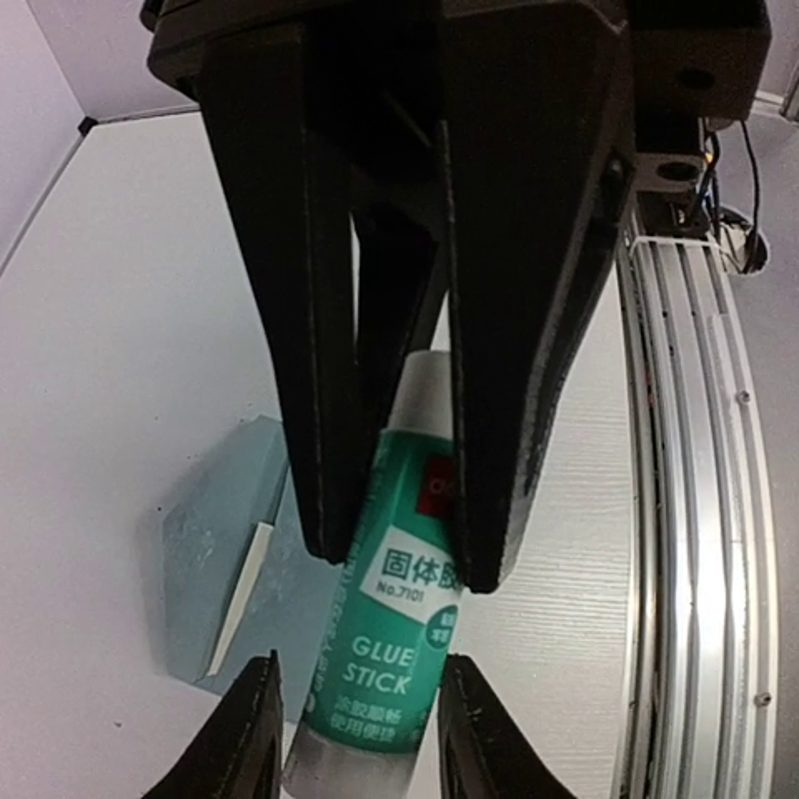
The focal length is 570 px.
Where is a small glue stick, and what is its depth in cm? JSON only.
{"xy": [392, 623], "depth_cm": 7.5}
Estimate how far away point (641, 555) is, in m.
0.37
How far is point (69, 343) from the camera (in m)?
0.53
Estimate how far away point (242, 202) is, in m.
0.07
